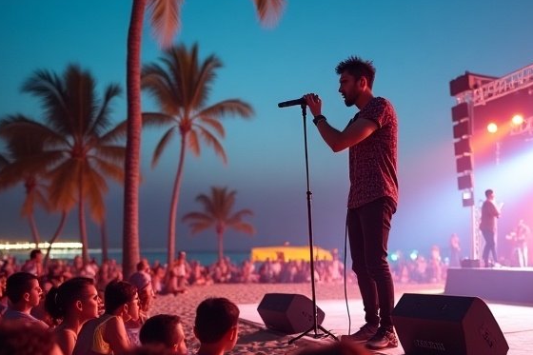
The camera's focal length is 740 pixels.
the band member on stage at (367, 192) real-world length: 1.62 meters
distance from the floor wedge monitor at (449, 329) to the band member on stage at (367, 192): 0.86 meters
